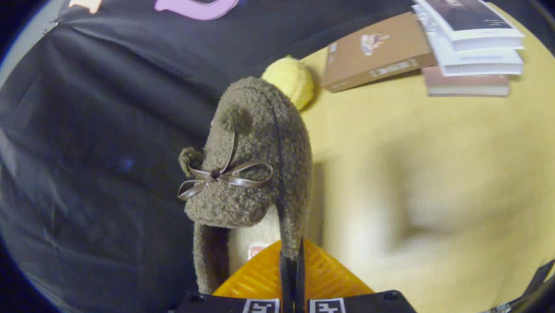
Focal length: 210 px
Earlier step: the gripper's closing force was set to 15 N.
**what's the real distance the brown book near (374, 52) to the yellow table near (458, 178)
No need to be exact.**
around 13 inches

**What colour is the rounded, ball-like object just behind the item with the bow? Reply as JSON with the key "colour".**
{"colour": "yellow"}

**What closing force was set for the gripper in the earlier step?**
The closing force was set to 15 N.

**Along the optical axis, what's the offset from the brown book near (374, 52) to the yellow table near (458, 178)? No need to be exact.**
around -5 inches

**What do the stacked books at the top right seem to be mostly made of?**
They seem to be mostly made of paper.

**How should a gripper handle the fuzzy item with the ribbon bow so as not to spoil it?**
Grip its body gently and avoid pulling on the ribbon bow.

